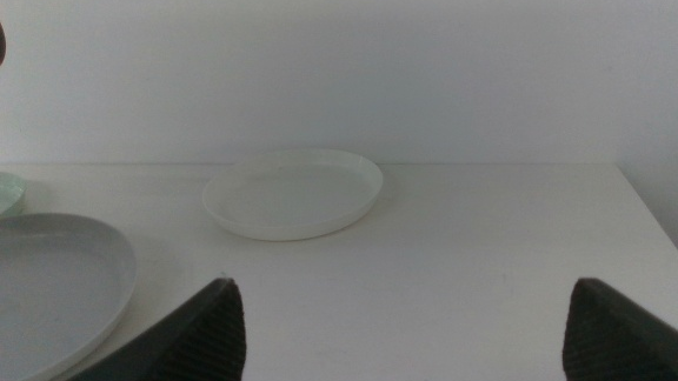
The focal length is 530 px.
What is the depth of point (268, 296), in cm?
41.9
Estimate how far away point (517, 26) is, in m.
0.568
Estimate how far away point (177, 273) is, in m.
0.453
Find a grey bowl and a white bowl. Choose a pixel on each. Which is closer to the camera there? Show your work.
Grey bowl: at (47, 283), depth: about 43.8 cm
White bowl: at (296, 193), depth: about 58.0 cm
Compare the depths: 43.8 < 58.0
Closer: grey bowl
